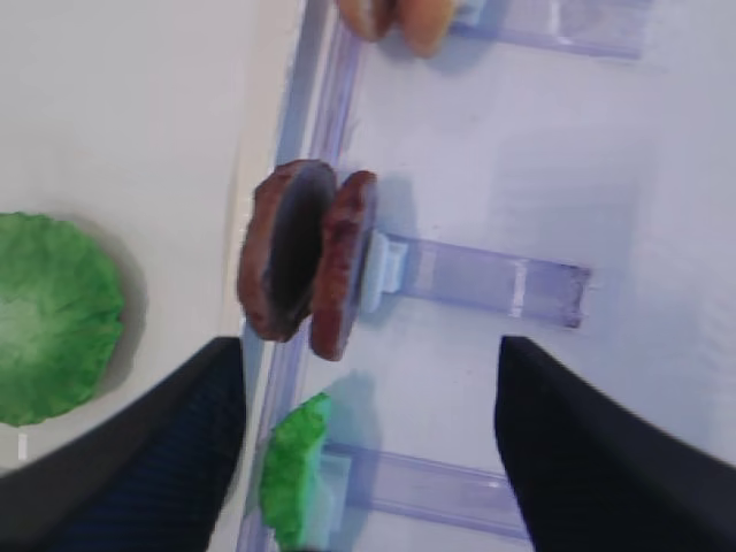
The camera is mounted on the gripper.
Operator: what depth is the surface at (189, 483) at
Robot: About 0.090 m
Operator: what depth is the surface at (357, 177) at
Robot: About 0.255 m
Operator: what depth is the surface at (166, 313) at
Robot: About 0.335 m
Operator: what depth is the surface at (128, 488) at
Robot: About 0.068 m
